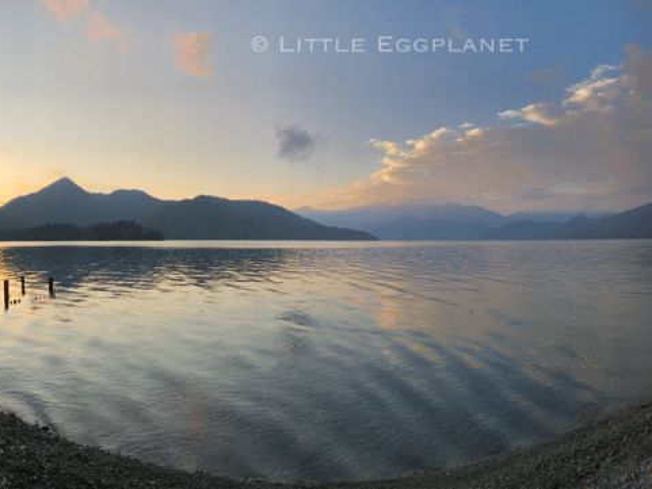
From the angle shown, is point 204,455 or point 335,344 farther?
point 335,344

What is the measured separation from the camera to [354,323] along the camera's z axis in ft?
147

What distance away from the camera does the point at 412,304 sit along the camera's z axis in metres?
57.0

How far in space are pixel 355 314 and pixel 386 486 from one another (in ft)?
114

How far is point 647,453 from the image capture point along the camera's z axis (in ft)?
42.9

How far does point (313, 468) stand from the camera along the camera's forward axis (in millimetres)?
17034

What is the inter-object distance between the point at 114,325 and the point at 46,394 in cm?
1858

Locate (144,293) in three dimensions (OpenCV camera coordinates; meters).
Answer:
(-22.83, 6.15, 63.54)

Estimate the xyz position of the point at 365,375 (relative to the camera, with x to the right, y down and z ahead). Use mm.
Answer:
(1910, 6840, 27963)

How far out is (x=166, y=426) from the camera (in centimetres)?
1961

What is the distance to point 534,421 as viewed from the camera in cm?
2198

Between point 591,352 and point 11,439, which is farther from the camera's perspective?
point 591,352

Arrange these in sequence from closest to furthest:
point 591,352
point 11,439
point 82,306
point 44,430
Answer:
point 11,439, point 44,430, point 591,352, point 82,306

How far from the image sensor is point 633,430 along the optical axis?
15011 mm

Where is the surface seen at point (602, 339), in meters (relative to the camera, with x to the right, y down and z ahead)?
(18.88, 6.61, 39.82)

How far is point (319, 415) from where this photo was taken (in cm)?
2180

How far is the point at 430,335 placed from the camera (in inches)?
1555

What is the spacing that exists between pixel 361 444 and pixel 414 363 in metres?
12.6

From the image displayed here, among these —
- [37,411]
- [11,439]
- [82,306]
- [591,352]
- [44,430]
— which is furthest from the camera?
[82,306]

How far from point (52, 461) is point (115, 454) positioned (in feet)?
11.6

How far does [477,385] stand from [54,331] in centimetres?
3022

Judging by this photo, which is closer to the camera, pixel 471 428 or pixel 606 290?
pixel 471 428

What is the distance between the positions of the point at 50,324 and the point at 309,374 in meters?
25.4
